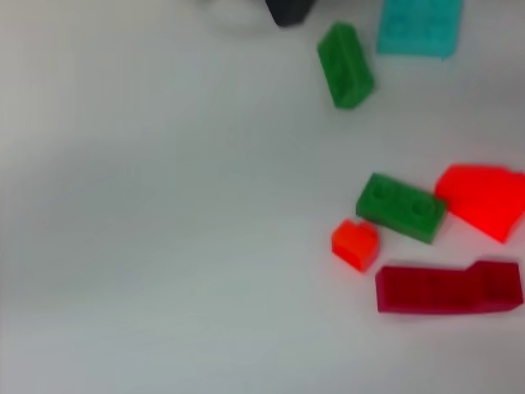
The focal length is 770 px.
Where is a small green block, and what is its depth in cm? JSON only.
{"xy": [390, 202], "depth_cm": 29.7}
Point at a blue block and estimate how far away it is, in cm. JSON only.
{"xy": [421, 14], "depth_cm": 32.5}
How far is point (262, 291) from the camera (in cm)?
30.6
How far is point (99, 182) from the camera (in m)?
0.338
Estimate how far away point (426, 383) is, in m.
0.281
